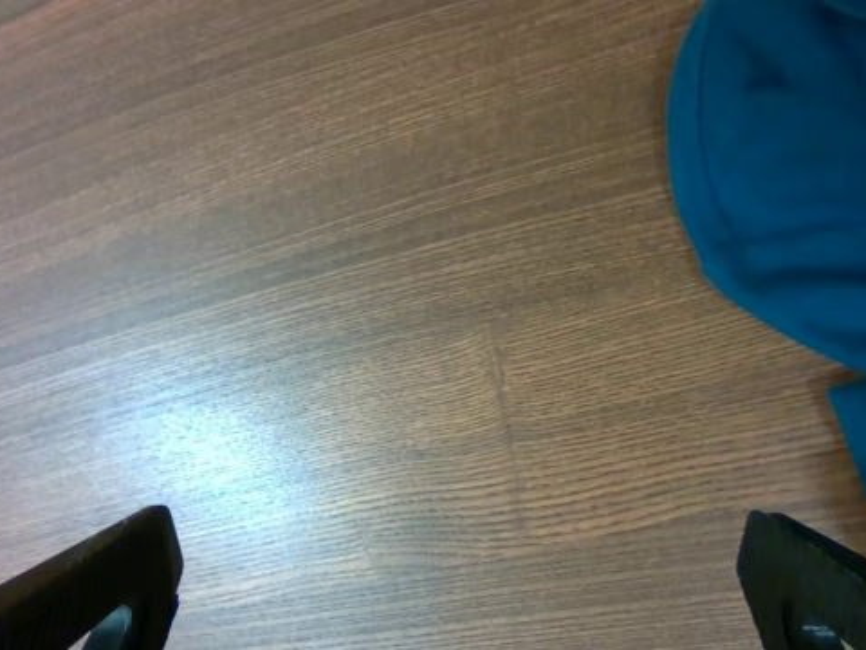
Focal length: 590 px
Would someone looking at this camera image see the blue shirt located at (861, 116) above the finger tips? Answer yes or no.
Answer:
yes
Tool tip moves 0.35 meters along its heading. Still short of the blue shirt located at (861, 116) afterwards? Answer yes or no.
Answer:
no
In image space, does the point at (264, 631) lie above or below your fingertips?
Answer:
below
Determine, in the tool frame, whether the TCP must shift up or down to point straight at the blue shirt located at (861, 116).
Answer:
up
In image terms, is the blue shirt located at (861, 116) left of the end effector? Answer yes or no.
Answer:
no
